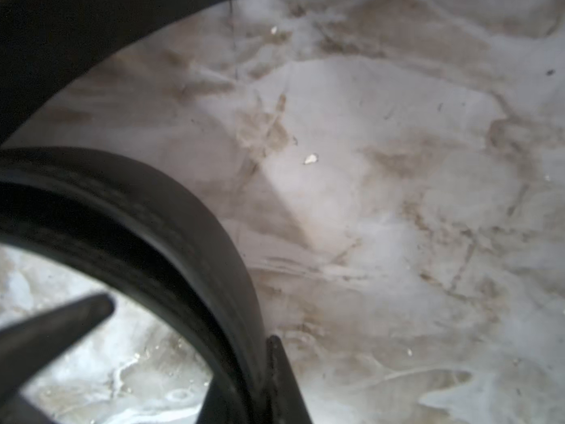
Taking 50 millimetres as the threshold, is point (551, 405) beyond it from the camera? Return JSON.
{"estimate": true}
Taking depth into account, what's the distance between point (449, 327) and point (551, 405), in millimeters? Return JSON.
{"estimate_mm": 56}
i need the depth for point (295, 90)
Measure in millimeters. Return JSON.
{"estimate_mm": 81}
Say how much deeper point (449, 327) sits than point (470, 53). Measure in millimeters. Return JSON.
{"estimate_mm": 21}
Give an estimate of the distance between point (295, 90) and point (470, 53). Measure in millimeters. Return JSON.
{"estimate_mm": 53}
